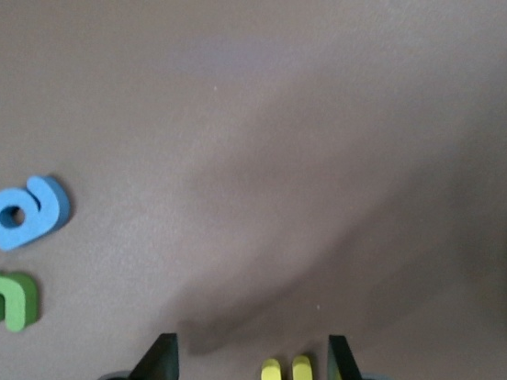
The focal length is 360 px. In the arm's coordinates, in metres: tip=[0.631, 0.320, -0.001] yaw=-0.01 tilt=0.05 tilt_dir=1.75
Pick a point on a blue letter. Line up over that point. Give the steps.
Blue letter: at (23, 214)
Where the gripper would land: (255, 347)
Offset right in the image ≈ -0.104 m
Offset up in the image ≈ 0.065 m
Image right, in the arm's axes = (cos(yaw), sin(yaw)) = (cos(-0.01), sin(-0.01)) = (1.000, -0.010)
Image up, in the arm's axes = (-sin(yaw), cos(yaw)) = (0.010, 1.000)
Move = offset right · image right + offset up · image up = -0.104 · (1.000, -0.010) + 0.065 · (0.010, 1.000) = (-0.103, 0.066) m
Goal = tip + move = (0.631, 0.320) + (-0.103, 0.066) = (0.528, 0.386) m
Length of the move = √((-0.103)² + 0.066²) = 0.122 m
Already lined up (within 0.02 m)? 0.122 ≥ 0.02, so no
